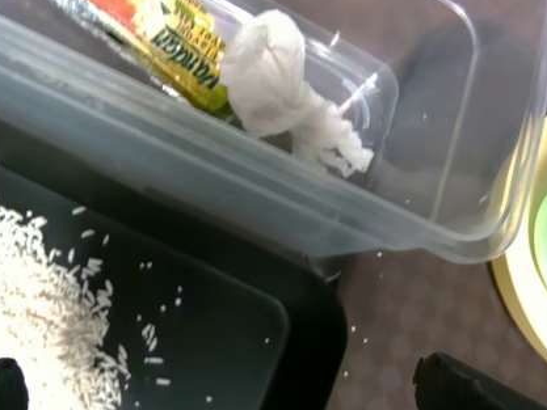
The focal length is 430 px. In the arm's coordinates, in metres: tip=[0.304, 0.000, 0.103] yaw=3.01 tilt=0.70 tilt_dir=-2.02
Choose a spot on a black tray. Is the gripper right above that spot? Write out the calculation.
Black tray: pixel (255, 299)
Spot straight below the gripper: (155, 347)
Error right in the image ≈ 0.048 m
Error up in the image ≈ 0.024 m
Image right, in the arm's axes = (cos(yaw), sin(yaw)) = (cos(3.01), sin(3.01)) = (-0.991, 0.131)
Image up, in the arm's axes = (-sin(yaw), cos(yaw)) = (-0.131, -0.991)
Move = error right × image right + error up × image up = 0.048 × (-0.991, 0.131) + 0.024 × (-0.131, -0.991) = (-0.051, -0.017) m
Target = tip + move = (0.304, 0.000) + (-0.051, -0.017) = (0.253, -0.017) m
Distance to move = √((-0.051)² + (-0.017)²) = 0.054 m
Lined up (within 0.02 m)? 0.054 ≥ 0.02, so no
